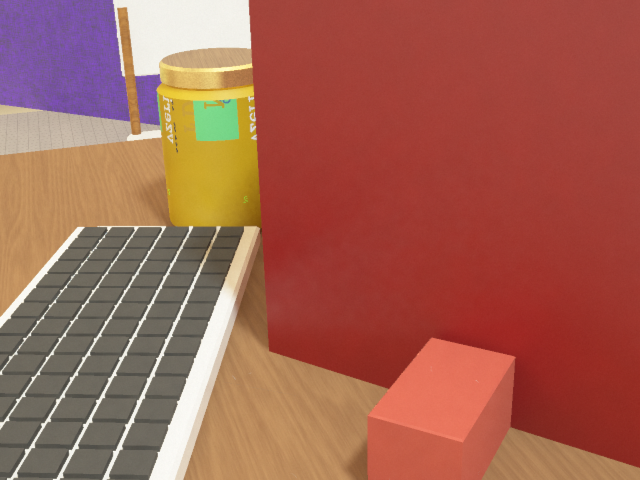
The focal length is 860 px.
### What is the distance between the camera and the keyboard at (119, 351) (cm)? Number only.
43.4

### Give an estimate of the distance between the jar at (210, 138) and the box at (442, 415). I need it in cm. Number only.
29.8

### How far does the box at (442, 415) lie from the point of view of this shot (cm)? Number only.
33.8

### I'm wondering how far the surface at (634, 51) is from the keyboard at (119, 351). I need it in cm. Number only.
27.8

